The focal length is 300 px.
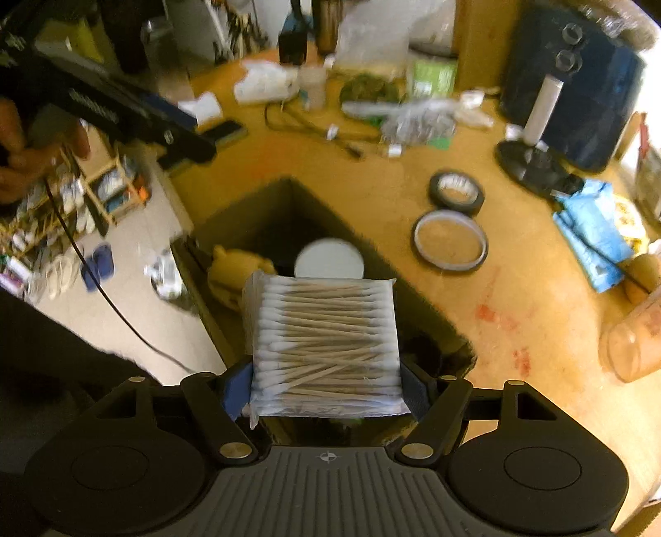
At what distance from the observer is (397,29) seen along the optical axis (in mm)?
441

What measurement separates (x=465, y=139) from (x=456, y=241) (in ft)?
0.764

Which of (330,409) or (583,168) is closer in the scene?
(330,409)

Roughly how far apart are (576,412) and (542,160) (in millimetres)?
365

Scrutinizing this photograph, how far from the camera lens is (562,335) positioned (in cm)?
24.2

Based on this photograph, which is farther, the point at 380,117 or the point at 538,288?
the point at 380,117

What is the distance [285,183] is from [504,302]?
0.778 ft

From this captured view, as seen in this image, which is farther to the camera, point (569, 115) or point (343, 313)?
point (569, 115)

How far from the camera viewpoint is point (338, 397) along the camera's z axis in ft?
0.385

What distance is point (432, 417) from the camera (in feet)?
0.237

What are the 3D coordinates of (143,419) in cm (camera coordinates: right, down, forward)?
(-4.6, 3.1, 6.4)

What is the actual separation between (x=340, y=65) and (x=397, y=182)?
0.397m

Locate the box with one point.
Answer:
(430, 314)

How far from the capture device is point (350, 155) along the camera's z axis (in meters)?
0.405

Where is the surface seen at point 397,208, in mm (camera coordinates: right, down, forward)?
(79, -99, 347)

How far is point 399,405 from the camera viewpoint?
11.8 centimetres

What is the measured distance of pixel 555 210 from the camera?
33.9 cm

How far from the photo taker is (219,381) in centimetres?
9.6
